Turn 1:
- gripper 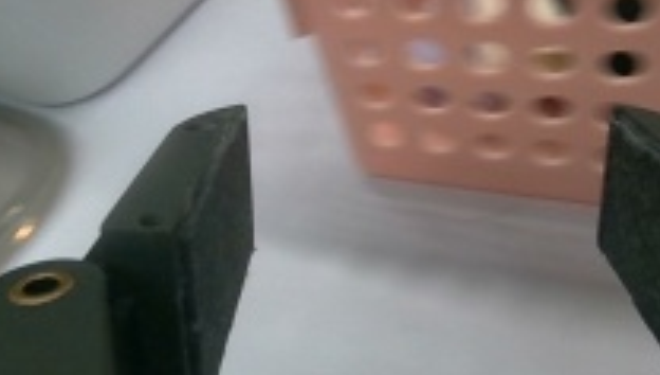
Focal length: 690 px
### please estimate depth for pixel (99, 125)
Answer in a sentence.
Pixel (99, 125) lies at roughly 25.5 cm from the camera.

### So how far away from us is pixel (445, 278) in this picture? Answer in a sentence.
Pixel (445, 278) is at a depth of 18.2 cm.

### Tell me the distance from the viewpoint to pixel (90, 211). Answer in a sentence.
The depth at pixel (90, 211) is 22.7 cm.

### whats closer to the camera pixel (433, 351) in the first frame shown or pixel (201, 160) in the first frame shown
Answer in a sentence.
For pixel (433, 351) in the first frame shown versus pixel (201, 160) in the first frame shown, closer to the camera is pixel (201, 160) in the first frame shown.

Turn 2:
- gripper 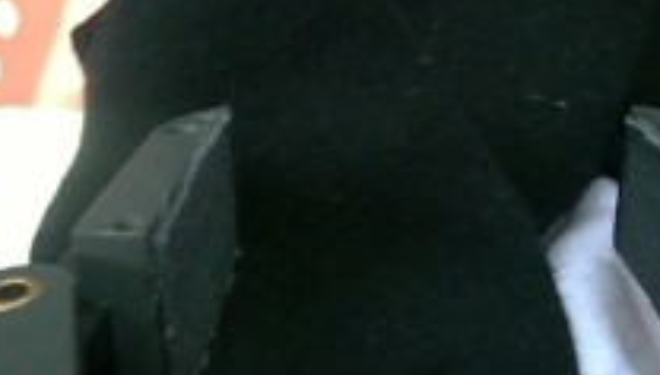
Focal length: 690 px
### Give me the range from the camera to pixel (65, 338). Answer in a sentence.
In this image, the depth of pixel (65, 338) is roughly 6.0 cm.

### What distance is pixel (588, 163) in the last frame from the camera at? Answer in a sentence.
Pixel (588, 163) in the last frame is at a depth of 9.5 cm.

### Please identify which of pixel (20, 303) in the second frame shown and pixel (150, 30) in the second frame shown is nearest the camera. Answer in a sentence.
For pixel (20, 303) in the second frame shown versus pixel (150, 30) in the second frame shown, closer to the camera is pixel (20, 303) in the second frame shown.

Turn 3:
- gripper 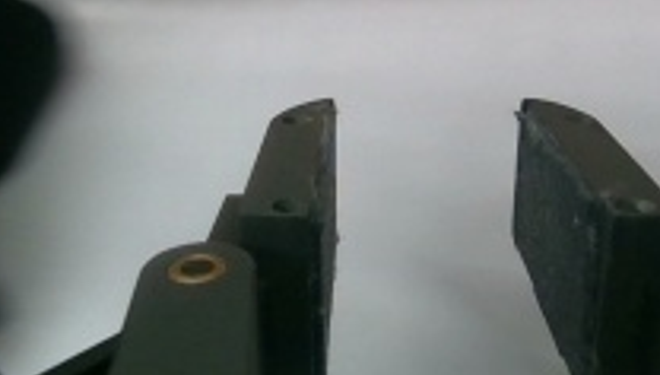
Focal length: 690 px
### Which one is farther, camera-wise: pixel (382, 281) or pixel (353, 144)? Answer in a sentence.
Of pixel (382, 281) and pixel (353, 144), the camera is farther from pixel (353, 144).

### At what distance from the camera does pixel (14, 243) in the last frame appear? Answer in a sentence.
The range from the camera to pixel (14, 243) in the last frame is 16.4 cm.

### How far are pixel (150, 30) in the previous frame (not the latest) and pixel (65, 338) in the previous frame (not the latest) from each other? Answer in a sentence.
Taking depth into account, pixel (150, 30) in the previous frame (not the latest) and pixel (65, 338) in the previous frame (not the latest) are 5.0 cm apart.

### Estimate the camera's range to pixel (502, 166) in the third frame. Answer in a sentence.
The z-distance from the camera to pixel (502, 166) in the third frame is 13.6 cm.

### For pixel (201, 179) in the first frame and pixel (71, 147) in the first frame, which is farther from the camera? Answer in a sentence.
Of the two, pixel (201, 179) in the first frame and pixel (71, 147) in the first frame, the farther is pixel (71, 147) in the first frame.

